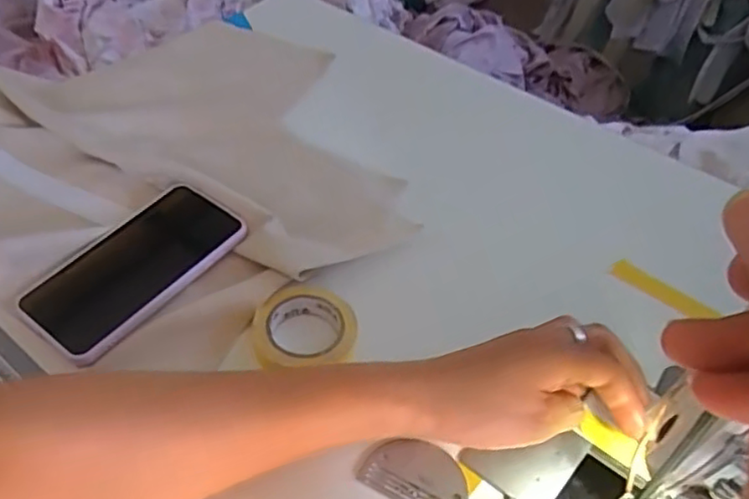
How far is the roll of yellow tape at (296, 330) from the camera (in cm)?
42.0
